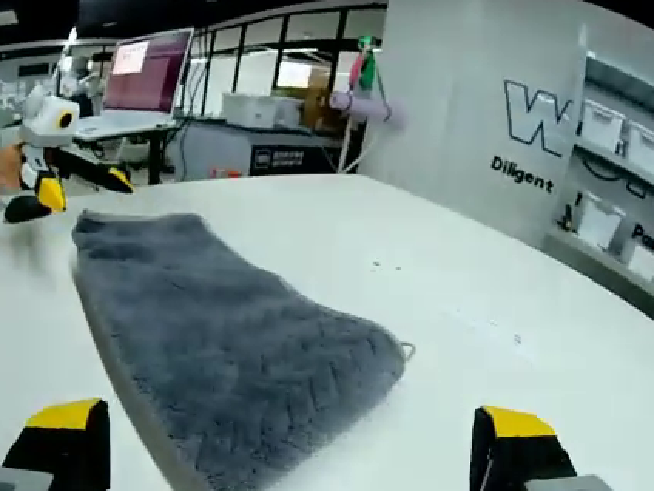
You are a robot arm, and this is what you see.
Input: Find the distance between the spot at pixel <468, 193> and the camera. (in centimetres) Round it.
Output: Around 246cm.
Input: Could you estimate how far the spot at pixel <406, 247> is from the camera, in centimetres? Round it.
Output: Around 58cm.
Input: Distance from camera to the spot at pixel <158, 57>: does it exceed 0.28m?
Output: Yep.
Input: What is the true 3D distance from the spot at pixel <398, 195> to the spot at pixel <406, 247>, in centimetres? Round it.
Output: Around 47cm.
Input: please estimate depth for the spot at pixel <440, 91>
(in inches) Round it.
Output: Around 93in.
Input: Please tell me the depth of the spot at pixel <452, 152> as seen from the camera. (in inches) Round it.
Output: Around 96in.
